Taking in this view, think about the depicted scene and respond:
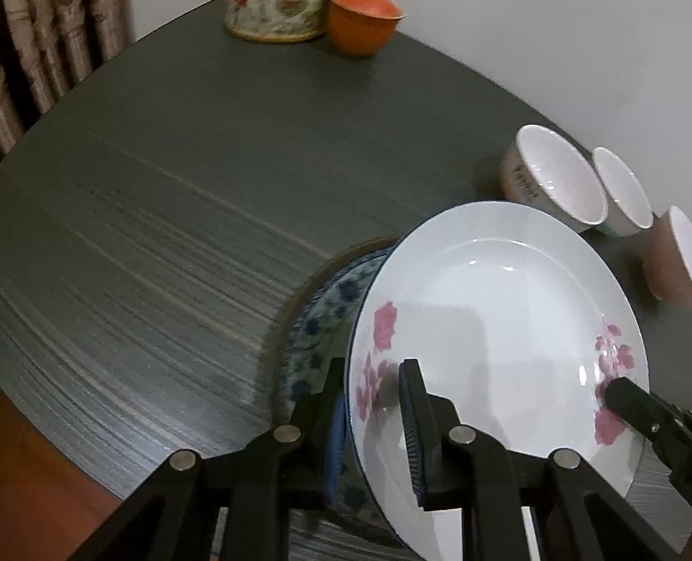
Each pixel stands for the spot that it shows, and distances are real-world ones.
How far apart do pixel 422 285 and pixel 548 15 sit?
16.98 inches

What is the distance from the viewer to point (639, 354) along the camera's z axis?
13.2 cm

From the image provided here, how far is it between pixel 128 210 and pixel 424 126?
0.903 feet

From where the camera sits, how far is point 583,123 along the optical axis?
1.240 ft

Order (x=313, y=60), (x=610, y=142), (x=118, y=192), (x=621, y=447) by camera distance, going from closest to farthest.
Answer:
(x=621, y=447), (x=118, y=192), (x=313, y=60), (x=610, y=142)

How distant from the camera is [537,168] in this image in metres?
0.297

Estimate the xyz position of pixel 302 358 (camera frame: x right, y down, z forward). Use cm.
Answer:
(-2.3, 4.1, 17.8)

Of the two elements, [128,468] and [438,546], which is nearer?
[438,546]

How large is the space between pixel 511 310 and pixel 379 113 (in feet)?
0.781

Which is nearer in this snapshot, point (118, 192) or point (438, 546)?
point (438, 546)

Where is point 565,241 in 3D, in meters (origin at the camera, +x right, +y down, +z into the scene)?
(0.113, -0.020, 0.150)

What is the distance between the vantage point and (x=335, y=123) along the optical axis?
0.282 metres

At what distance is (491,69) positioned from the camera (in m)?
0.386

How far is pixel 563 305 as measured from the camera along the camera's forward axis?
152 millimetres

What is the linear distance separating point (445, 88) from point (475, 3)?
145mm

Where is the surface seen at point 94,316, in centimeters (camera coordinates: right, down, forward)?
(-16.4, 2.4, 17.7)

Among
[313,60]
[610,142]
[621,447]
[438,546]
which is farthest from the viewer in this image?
[610,142]

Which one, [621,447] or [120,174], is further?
[120,174]

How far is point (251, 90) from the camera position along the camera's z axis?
0.909 ft

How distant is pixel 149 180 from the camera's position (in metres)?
0.220

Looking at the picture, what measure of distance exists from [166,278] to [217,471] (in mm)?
163

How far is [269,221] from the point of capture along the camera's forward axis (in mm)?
231

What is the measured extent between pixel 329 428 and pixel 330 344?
0.105m
